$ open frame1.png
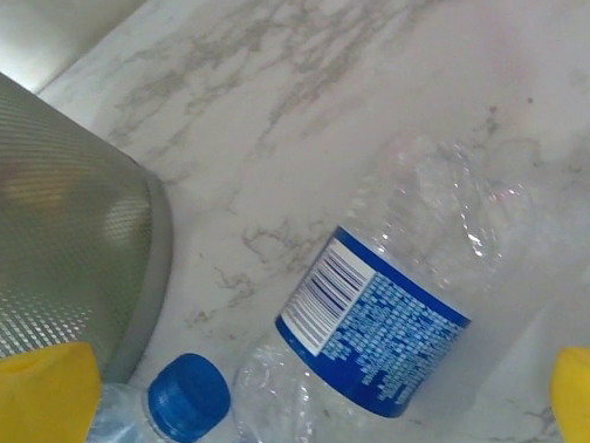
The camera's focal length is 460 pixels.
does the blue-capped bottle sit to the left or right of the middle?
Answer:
Right.
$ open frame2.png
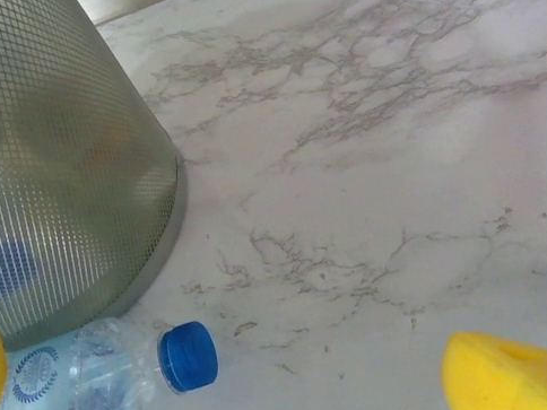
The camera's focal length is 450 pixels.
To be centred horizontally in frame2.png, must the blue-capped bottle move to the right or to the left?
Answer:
Right.
